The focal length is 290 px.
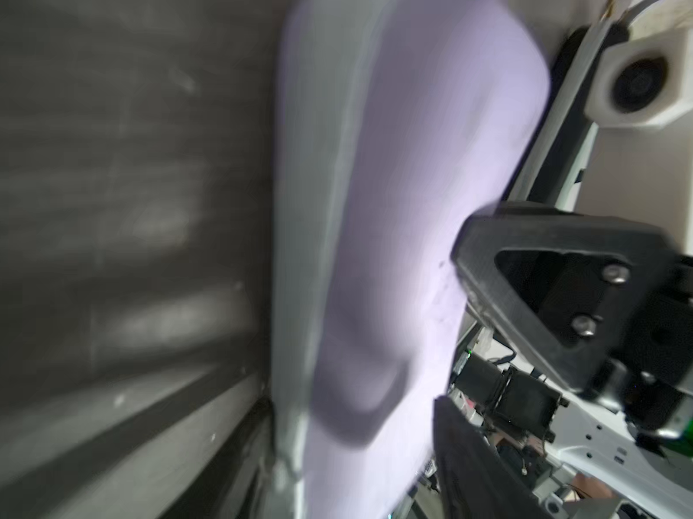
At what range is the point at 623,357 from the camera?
101 millimetres

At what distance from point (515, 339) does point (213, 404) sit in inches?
4.11

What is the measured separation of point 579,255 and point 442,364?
2.58 inches

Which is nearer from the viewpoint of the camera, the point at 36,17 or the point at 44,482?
the point at 36,17

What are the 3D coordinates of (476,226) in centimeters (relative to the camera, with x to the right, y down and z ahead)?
(3.5, -0.8, 7.7)

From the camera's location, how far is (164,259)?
6.3cm

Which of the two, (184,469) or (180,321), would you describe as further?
(184,469)

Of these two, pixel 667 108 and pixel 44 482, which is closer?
pixel 44 482

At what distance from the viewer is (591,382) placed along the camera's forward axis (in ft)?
0.335

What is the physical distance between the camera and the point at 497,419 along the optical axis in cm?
41.2

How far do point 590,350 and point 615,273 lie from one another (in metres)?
0.026

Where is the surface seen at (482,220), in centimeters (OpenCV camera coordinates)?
(3.7, -1.0, 7.9)

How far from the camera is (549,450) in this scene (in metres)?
0.356

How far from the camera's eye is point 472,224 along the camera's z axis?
0.077 m

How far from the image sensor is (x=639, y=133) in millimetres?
120

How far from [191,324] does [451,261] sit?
2.90 inches

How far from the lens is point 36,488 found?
64 mm

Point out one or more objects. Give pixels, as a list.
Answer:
- lilac shell [411, 180]
